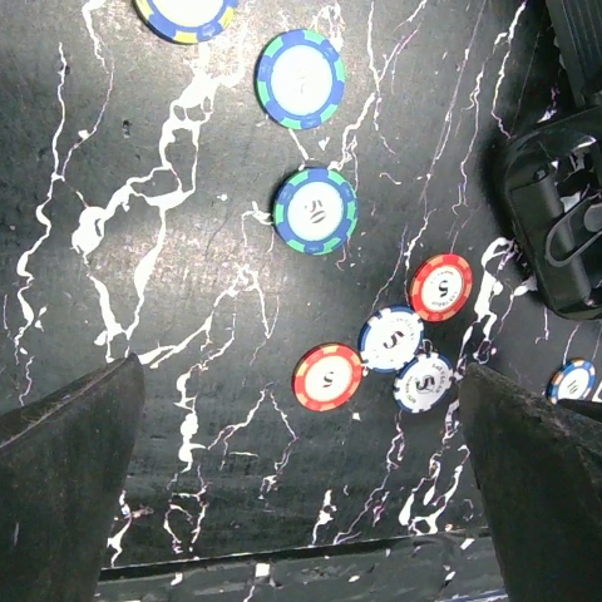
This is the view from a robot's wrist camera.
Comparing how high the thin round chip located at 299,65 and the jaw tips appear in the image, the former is higher.
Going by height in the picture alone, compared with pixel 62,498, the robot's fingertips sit higher.
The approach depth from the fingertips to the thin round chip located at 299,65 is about 141 millimetres.
